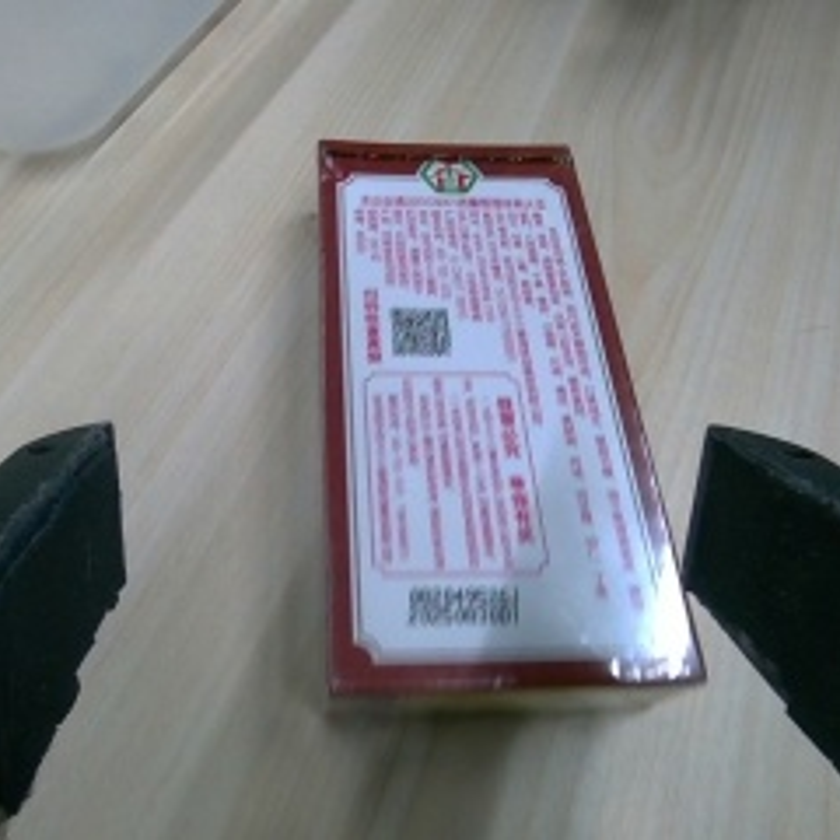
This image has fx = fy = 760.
The real-world width of the box at (505, 596) is close to 0.056 m.
The camera is separated from the box at (505, 596) by 0.120 m.
